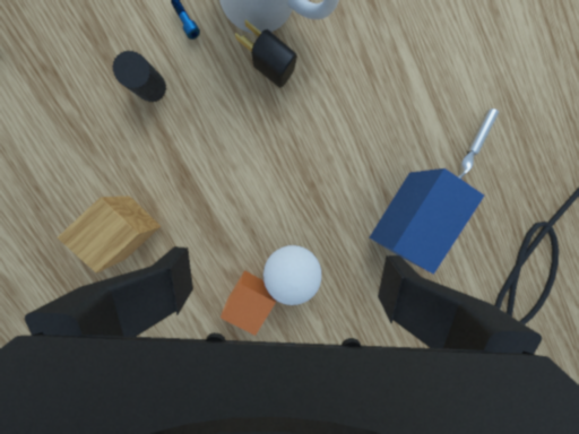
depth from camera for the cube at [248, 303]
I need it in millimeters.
Approximately 208 mm
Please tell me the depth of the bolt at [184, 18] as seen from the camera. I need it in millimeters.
Approximately 201 mm
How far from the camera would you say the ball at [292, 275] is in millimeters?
Approximately 192 mm
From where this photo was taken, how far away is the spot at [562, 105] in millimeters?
Approximately 245 mm
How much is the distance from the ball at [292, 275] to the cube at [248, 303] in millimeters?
Approximately 49 mm
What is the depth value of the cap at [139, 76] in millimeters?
Approximately 185 mm
